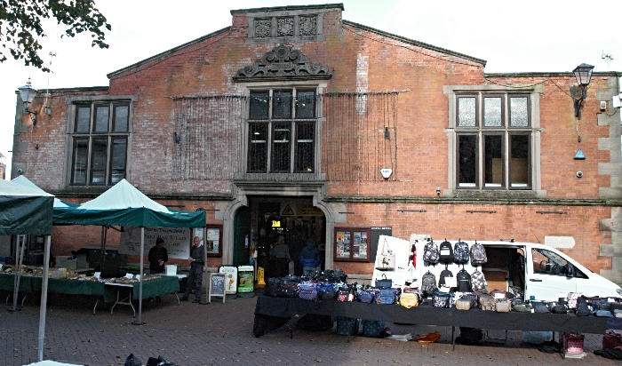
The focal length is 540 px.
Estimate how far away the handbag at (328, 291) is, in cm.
916.8
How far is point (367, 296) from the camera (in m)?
9.039
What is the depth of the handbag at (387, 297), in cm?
897.7
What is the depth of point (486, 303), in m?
8.570
